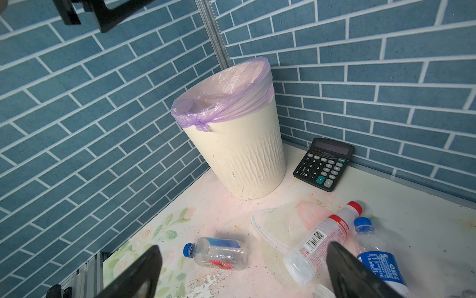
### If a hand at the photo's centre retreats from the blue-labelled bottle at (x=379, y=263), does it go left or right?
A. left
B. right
A

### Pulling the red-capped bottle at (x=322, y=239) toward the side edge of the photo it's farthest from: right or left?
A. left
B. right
A

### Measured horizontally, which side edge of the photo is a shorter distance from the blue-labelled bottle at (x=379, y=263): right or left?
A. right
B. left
A

